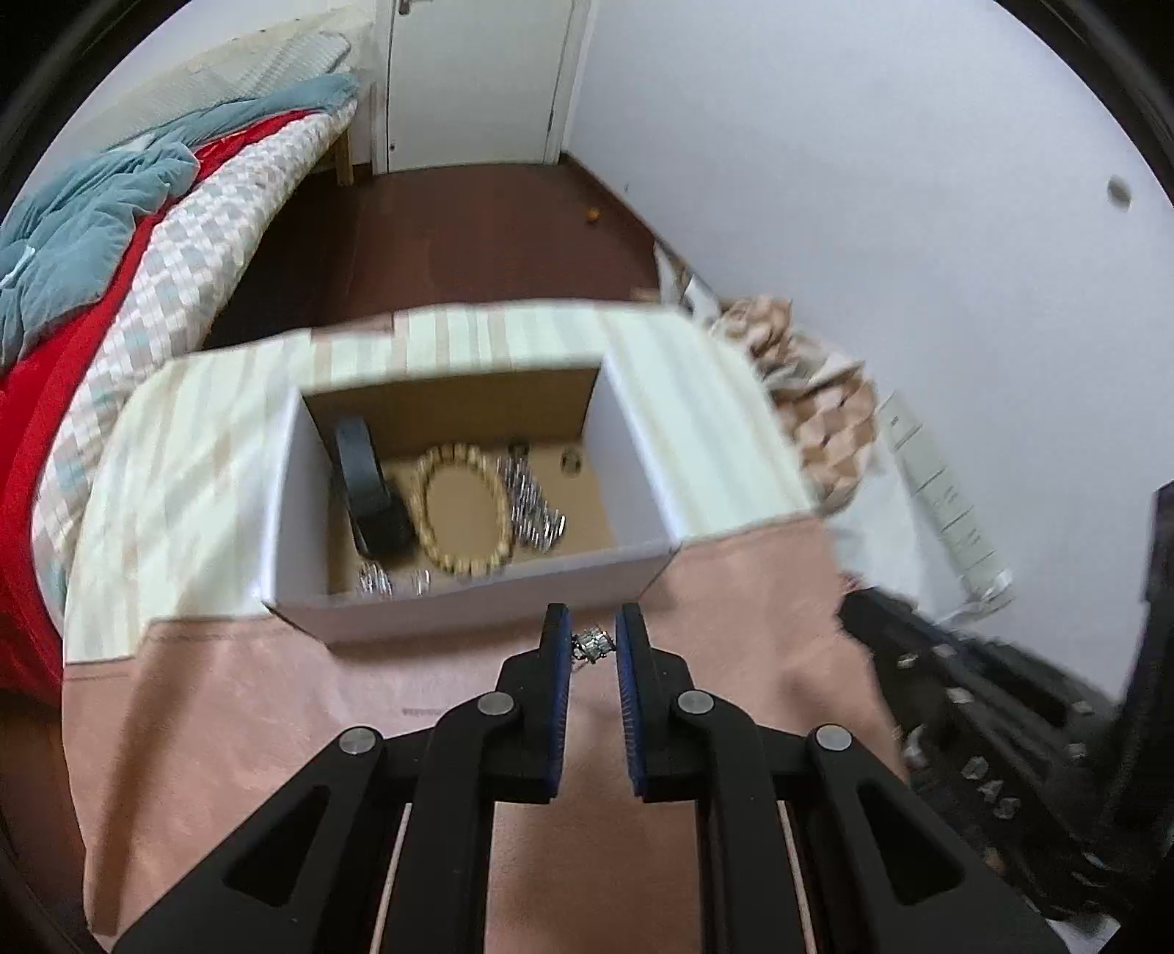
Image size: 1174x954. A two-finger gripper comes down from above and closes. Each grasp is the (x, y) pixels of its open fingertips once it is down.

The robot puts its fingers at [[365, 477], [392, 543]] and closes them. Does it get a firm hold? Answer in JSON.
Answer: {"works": false, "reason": "finger_hits_object"}

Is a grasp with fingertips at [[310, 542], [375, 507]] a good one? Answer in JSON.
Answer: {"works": false, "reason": "finger_hits_object"}

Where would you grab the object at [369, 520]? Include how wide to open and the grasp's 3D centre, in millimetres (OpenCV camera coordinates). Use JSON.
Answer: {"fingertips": [[339, 515], [418, 502]], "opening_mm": 46, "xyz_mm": [-114, 6, 224]}

